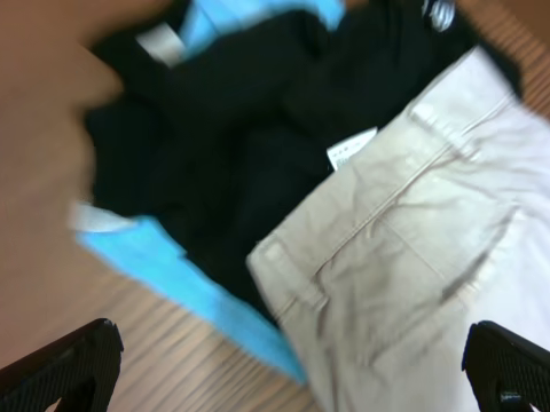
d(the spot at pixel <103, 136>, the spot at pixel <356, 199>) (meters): 0.162
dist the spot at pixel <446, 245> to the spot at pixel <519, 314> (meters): 0.066
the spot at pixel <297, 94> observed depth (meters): 0.232
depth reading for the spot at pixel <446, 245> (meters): 0.224
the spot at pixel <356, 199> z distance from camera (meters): 0.234
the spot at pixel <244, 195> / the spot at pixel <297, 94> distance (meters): 0.073
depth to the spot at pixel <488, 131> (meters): 0.236
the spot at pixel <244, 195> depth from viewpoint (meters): 0.248
